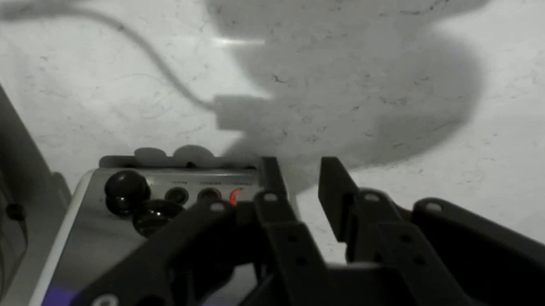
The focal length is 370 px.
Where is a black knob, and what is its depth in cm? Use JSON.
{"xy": [127, 190], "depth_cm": 23.8}
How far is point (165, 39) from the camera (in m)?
0.22
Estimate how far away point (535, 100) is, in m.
0.24
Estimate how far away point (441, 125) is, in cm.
25.9
